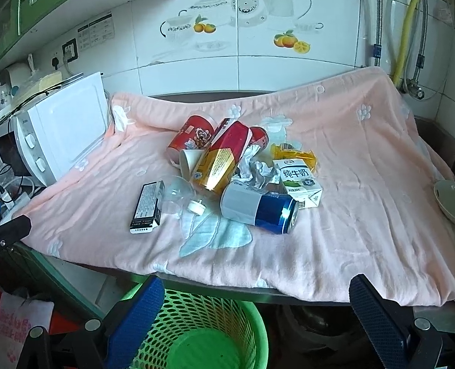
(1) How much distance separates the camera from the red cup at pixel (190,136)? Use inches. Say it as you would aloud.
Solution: Twenty inches.
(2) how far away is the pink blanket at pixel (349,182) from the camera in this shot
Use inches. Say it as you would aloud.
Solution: Seventeen inches.
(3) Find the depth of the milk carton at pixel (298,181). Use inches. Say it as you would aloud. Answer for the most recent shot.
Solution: Fifteen inches.
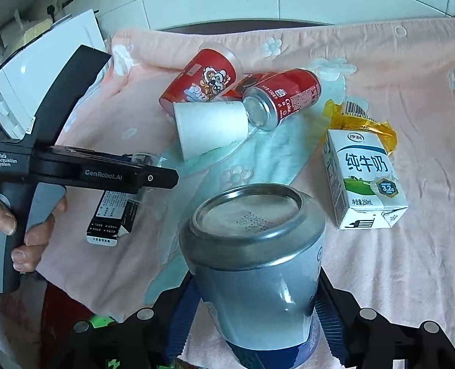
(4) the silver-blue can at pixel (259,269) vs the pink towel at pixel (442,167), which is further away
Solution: The pink towel.
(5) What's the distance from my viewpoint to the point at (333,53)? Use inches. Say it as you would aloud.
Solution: Twelve inches.
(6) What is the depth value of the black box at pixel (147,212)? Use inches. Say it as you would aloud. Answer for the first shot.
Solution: Fifteen inches.
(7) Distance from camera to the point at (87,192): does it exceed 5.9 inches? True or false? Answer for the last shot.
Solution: True.
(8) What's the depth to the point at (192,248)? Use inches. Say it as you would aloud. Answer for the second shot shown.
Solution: Three inches.
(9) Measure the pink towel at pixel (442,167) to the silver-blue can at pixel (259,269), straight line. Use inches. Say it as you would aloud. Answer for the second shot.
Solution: Thirteen inches.
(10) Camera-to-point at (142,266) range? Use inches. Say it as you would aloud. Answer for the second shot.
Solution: Eight inches.
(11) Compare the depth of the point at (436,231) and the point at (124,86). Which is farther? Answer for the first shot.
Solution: The point at (124,86).
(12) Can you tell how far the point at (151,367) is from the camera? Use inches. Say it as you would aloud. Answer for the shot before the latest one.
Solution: Fourteen inches.
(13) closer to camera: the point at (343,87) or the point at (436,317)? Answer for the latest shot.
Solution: The point at (436,317).
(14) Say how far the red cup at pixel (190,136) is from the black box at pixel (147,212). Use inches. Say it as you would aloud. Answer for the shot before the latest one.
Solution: Eight inches.
